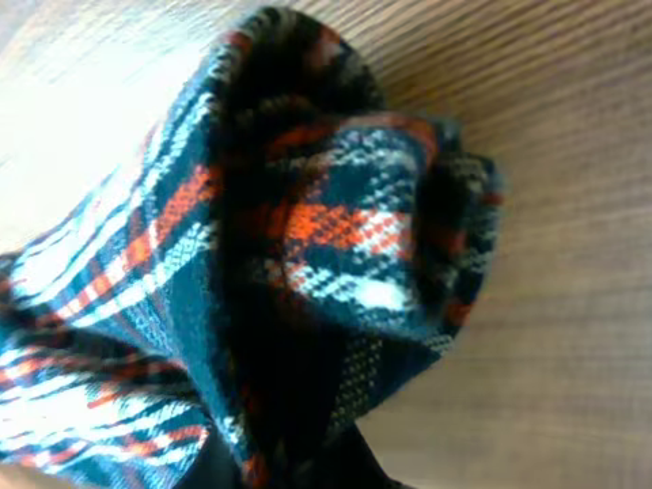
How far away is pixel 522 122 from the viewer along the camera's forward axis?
0.100m

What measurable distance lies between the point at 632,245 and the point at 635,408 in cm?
4.2

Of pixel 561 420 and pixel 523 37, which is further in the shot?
pixel 561 420

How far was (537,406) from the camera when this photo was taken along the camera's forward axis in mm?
123

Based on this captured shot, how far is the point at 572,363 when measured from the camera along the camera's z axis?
114mm

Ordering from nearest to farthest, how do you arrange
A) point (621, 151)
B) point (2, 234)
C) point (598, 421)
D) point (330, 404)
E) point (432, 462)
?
point (330, 404)
point (621, 151)
point (598, 421)
point (432, 462)
point (2, 234)

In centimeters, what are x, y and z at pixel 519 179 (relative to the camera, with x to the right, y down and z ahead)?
(4.4, -1.5, 10.4)

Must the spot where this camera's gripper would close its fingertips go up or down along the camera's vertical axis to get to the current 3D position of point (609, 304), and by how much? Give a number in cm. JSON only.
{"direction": "up", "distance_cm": 2.1}

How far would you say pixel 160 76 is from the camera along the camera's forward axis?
0.466ft

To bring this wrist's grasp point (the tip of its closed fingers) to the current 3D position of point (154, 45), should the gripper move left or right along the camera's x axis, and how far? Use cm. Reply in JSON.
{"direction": "left", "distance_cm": 4.8}

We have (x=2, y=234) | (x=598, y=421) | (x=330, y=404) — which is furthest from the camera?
(x=2, y=234)

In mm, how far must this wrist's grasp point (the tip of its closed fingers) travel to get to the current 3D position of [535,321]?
65

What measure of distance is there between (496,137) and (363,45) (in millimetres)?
39

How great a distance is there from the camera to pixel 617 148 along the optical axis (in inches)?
3.69

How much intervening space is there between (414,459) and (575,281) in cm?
8.3

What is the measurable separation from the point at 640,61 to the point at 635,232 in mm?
34

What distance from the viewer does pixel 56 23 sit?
0.513ft

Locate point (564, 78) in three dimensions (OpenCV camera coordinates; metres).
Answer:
(0.049, -0.034, 0.093)

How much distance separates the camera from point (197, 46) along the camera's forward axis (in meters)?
0.131

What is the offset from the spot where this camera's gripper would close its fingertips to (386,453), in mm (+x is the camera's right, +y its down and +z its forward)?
(29, 38, 61)

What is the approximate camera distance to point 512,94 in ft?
0.323

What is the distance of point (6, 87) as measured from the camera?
187 mm

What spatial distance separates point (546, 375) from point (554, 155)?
0.057 meters

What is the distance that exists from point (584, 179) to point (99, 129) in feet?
0.533

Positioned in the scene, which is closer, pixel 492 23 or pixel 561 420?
pixel 492 23

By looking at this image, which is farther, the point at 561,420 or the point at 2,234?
the point at 2,234

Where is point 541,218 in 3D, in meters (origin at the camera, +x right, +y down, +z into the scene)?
(0.049, -0.006, 0.105)
